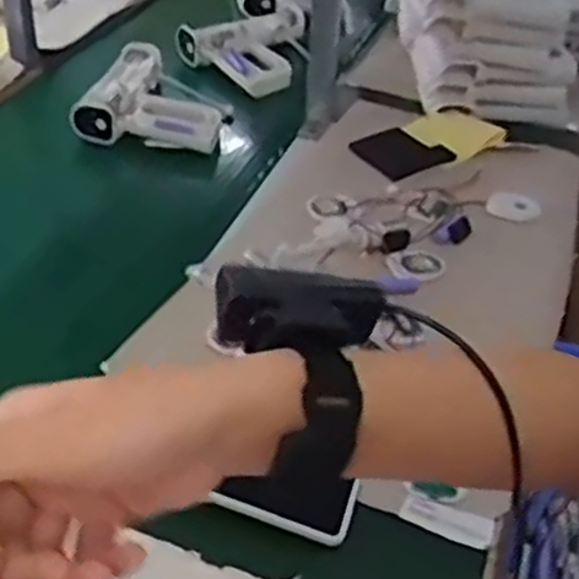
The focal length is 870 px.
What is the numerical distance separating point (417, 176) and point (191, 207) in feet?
1.151

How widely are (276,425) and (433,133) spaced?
803 mm

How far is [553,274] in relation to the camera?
3.071 feet

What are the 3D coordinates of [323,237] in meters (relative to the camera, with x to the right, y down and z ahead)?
(0.035, -0.054, 0.914)

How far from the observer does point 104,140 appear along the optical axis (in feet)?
3.633

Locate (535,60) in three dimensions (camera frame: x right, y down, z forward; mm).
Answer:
(296, -275, 1065)

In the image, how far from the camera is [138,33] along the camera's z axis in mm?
1332

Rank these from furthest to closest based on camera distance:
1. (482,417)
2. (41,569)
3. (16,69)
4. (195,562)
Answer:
(16,69)
(195,562)
(482,417)
(41,569)

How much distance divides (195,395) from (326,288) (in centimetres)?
8.2

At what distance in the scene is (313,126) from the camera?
110.4cm

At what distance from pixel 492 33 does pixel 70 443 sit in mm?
894

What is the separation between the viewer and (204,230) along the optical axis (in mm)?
1257

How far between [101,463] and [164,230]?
0.967 m

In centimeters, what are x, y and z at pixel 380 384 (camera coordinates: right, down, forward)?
(3.9, 4.0, 36.6)

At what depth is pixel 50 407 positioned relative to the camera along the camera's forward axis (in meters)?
0.310

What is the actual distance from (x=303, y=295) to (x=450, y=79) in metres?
0.818

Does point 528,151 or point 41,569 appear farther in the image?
point 528,151

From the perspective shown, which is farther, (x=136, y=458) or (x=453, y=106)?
(x=453, y=106)

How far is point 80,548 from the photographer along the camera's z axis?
0.331m

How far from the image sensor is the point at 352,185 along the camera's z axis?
42.65 inches

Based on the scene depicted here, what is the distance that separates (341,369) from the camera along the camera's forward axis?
0.351 metres

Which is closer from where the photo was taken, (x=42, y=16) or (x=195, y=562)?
(x=195, y=562)

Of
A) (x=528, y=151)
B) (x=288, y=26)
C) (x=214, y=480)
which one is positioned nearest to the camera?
(x=214, y=480)
